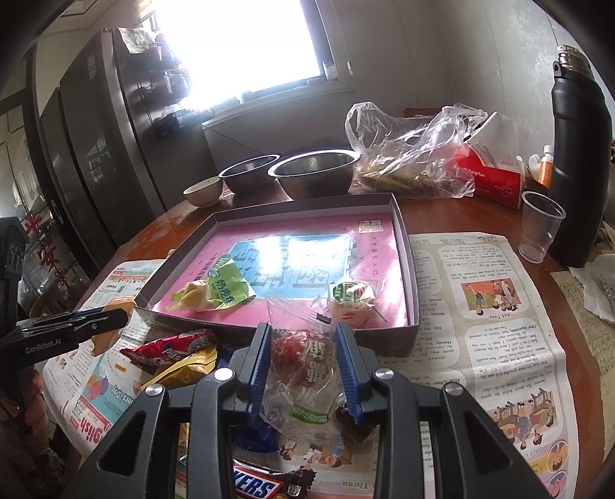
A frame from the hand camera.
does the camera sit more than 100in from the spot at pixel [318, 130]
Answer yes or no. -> no
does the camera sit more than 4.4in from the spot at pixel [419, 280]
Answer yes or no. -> yes
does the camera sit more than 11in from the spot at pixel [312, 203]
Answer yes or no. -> yes
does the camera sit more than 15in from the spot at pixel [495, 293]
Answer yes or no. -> no
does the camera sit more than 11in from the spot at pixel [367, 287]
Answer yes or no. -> no
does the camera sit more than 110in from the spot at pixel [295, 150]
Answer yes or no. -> no
